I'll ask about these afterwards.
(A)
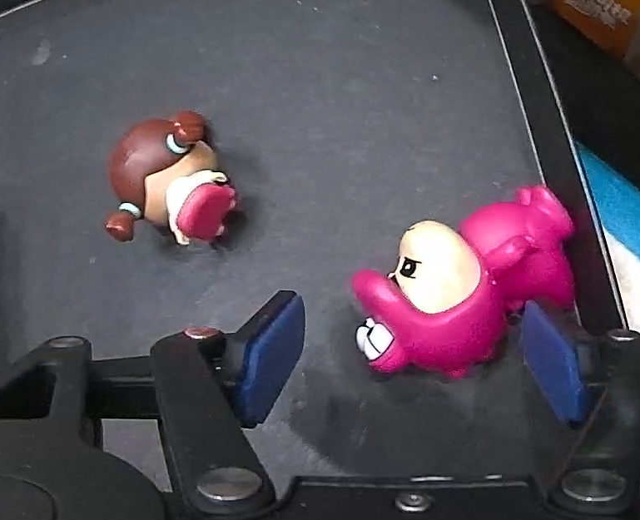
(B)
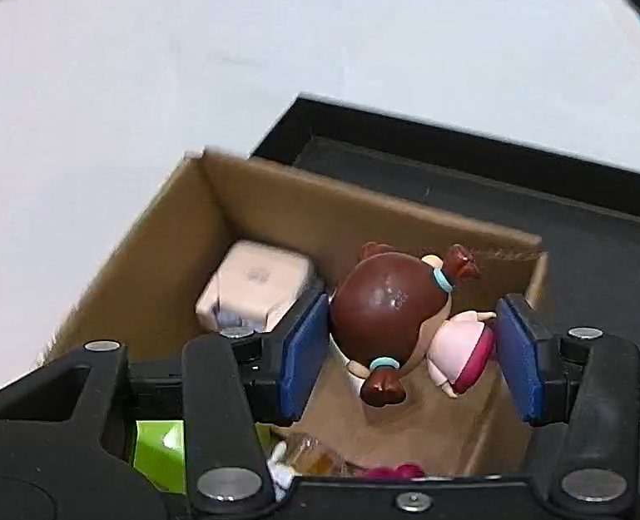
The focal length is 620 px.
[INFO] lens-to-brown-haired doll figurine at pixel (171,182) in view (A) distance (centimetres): 18
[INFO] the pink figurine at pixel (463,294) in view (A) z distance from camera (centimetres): 15
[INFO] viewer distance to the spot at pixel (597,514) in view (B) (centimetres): 5
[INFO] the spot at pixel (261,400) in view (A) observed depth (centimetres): 11
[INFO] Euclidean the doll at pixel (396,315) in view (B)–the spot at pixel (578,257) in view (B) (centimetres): 21
